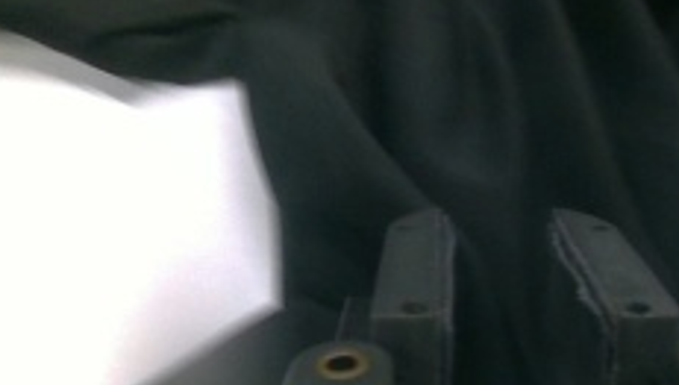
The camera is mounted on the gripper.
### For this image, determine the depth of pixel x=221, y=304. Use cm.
15.5 cm.

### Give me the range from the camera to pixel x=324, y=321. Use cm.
13.1 cm.

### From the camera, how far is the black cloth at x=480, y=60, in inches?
7.2 in.

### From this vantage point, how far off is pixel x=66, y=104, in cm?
19.3 cm.

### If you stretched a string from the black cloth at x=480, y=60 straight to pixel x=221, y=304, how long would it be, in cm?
9.8 cm.

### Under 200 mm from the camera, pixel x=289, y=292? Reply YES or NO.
YES.

